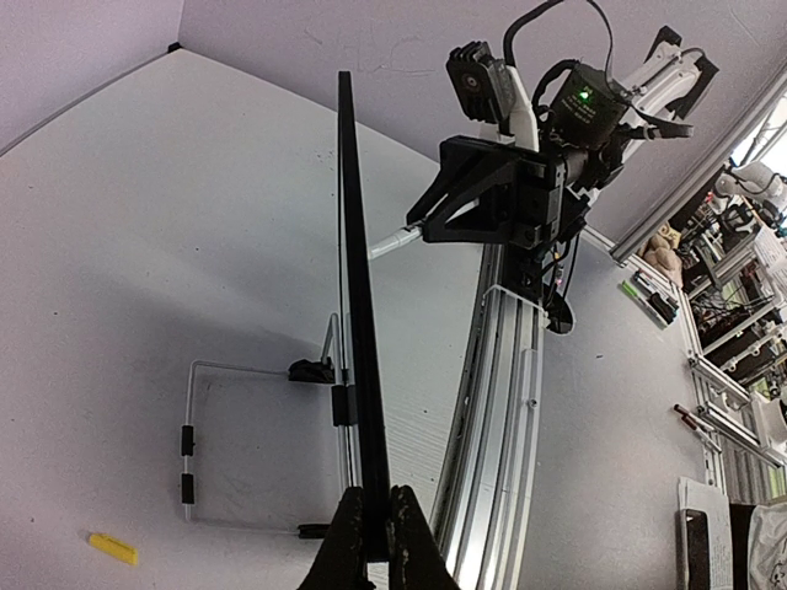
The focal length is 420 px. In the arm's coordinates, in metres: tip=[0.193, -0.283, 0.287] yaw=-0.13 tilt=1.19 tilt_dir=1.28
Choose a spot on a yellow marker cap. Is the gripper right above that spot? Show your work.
Yellow marker cap: pixel (102, 541)
Spot straight below the gripper: (262, 553)
Error right in the picture ≈ -0.135 m
Error up in the picture ≈ -0.021 m, after correcting for the viewing angle (in raw pixels, the point is above the landing spot)
Picture right, in the arm's axes = (cos(yaw), sin(yaw)) = (cos(-0.13), sin(-0.13)) = (0.992, -0.130)
Picture up, in the arm's axes = (-sin(yaw), cos(yaw)) = (0.130, 0.992)
Move = error right × picture right + error up × picture up = -0.135 × (0.992, -0.130) + (-0.021) × (0.130, 0.992) = (-0.137, -0.003) m
New position = tip + move = (0.193, -0.283) + (-0.137, -0.003) = (0.056, -0.286) m
Length of the move = √((-0.137)² + (-0.003)²) = 0.137 m
Lined up (within 0.02 m)? 0.137 ≥ 0.02, so no
